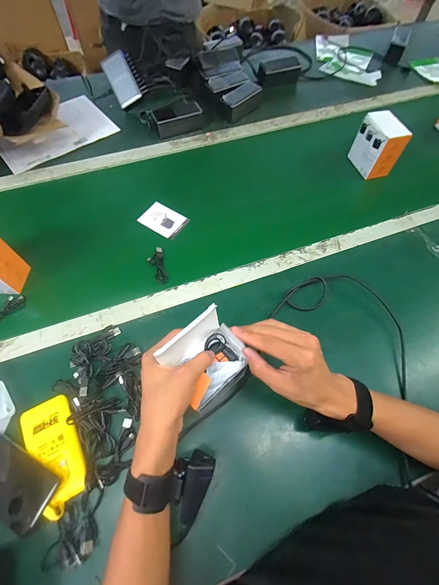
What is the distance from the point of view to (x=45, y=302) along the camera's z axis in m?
0.72

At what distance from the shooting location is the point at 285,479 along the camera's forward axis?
0.41 m

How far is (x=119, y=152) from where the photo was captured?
0.74 m

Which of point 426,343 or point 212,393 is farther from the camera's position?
point 426,343

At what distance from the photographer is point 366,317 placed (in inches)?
21.07

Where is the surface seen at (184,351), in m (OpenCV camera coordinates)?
(-0.046, 0.078, 0.376)

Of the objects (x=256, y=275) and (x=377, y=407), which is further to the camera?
(x=256, y=275)

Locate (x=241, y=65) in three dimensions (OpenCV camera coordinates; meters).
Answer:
(0.069, -0.721, 0.898)

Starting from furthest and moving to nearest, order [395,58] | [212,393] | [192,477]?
[395,58] → [212,393] → [192,477]

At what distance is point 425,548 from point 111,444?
0.38 meters

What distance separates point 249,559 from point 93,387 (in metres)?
0.32

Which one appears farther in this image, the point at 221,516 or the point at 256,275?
the point at 256,275

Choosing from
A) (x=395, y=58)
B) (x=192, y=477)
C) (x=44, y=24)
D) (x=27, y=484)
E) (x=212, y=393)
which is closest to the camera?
(x=192, y=477)

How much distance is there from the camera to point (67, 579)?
350mm

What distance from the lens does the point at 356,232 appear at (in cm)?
63.3

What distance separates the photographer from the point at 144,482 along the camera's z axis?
0.957ft

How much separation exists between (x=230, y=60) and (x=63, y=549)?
1.21m

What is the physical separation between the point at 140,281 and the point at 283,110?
76.9 cm

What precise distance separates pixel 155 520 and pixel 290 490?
0.670ft

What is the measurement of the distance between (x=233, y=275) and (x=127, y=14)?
109.7 centimetres

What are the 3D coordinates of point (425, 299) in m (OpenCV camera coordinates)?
(0.402, 0.013, 0.555)

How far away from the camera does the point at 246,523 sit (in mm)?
388

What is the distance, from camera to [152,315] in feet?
1.74
